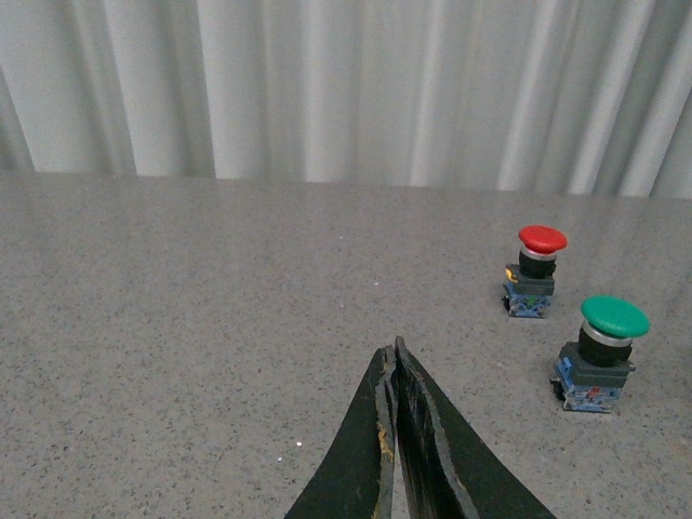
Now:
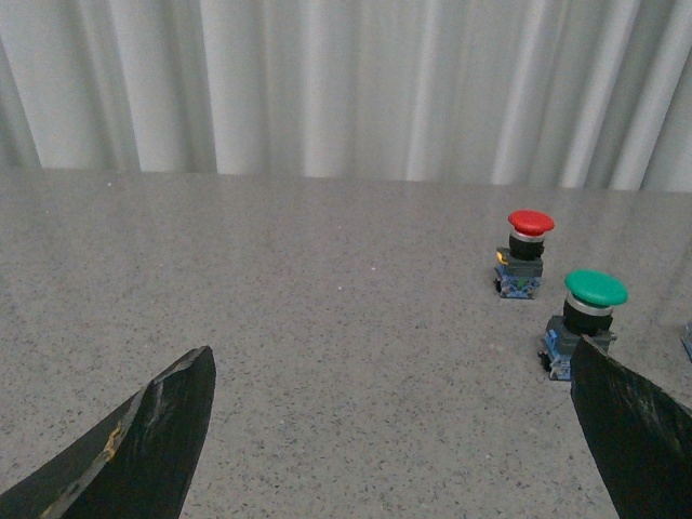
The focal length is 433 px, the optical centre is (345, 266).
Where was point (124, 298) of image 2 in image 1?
[116, 317]
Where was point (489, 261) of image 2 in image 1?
[496, 275]
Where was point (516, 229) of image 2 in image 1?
[526, 246]
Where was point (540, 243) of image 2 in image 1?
[551, 261]
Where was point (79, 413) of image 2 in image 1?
[64, 449]
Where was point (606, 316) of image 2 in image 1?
[624, 347]
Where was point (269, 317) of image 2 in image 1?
[268, 338]
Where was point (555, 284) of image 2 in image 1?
[566, 302]
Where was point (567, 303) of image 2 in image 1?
[583, 331]
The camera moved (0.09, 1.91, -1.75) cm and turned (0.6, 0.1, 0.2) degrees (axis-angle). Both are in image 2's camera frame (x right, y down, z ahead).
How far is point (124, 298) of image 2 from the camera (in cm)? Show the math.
In image 1: (116, 317)
Lens distortion: small
Corrected for the turn = (116, 317) rotated by (-0.6, -0.1, -0.2) degrees = (115, 322)
Shift in y = 322 - 298 = 24 px
Pixels from centre = 322 - 266 = 56 px
Depth = (focal length × move down - pixels from centre × move ahead) / shift = (433 × 1.91 - 56 × (-1.75)) / 24 = (827.03 - (-98)) / 24 = 925.03 / 24 = 38.5 cm
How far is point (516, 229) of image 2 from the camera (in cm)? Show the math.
In image 1: (526, 246)
Lens distortion: small
Corrected for the turn = (526, 246) rotated by (-0.6, -0.1, -0.2) degrees = (525, 250)
Shift in y = 250 - 229 = 21 px
Pixels from centre = 250 - 266 = -16 px
Depth = (focal length × move down - pixels from centre × move ahead) / shift = (433 × 1.91 - (-16) × (-1.75)) / 21 = (827.03 - 28) / 21 = 799.03 / 21 = 38.0 cm
